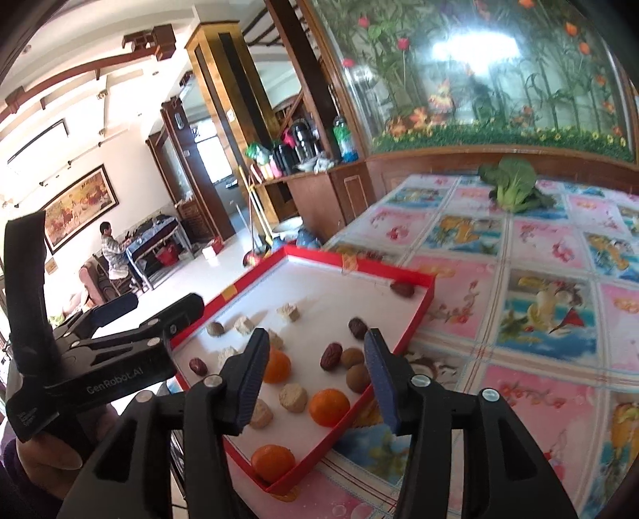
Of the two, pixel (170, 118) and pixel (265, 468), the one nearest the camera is pixel (265, 468).
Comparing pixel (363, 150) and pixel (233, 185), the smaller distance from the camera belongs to pixel (363, 150).
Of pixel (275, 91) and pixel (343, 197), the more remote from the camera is pixel (275, 91).
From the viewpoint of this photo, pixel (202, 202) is 3.3 metres away.
